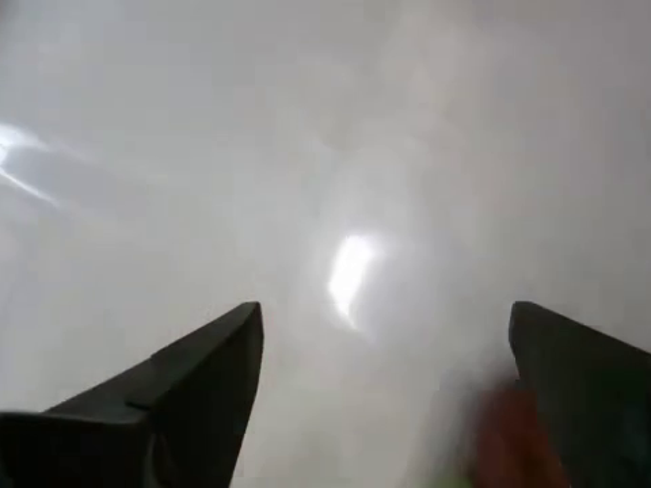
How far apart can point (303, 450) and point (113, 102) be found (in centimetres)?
27.8

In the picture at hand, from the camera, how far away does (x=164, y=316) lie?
300 millimetres

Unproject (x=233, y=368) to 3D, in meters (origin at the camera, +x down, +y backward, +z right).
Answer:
(0.024, -0.087, -0.018)

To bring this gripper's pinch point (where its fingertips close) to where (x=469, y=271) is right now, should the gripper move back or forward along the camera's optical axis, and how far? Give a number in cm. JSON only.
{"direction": "forward", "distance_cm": 14.5}

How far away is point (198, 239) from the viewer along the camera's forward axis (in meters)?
0.30

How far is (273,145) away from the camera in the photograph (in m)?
0.29

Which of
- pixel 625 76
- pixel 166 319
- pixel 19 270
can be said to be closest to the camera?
pixel 625 76

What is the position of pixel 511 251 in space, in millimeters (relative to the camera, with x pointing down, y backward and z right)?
(4, -249, 108)

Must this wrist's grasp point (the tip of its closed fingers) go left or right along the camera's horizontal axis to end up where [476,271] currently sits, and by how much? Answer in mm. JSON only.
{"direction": "right", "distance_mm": 73}

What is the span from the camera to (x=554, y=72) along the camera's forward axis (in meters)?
0.25

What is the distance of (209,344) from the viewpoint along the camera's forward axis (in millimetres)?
82

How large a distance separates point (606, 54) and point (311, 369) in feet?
0.84

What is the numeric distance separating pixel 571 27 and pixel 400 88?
10.6cm

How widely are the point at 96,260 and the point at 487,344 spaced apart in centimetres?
26.8

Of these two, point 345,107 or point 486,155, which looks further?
point 345,107

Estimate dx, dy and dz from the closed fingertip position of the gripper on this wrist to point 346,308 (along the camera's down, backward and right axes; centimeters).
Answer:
(2.0, -16.1, -0.2)

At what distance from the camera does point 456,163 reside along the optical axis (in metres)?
0.26

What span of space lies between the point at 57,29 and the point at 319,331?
31.0cm

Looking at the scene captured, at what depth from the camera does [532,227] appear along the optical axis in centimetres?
24.8

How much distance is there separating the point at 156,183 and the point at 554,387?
0.948 feet

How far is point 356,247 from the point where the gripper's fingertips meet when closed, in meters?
0.17

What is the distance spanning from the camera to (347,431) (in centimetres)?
26.2

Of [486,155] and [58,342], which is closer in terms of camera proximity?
[486,155]

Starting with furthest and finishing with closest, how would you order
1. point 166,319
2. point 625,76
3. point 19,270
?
point 19,270
point 166,319
point 625,76

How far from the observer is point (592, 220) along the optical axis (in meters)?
0.24

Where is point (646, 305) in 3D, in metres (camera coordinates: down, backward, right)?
(0.034, -0.229, 0.174)

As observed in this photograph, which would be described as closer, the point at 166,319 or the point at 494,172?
the point at 494,172
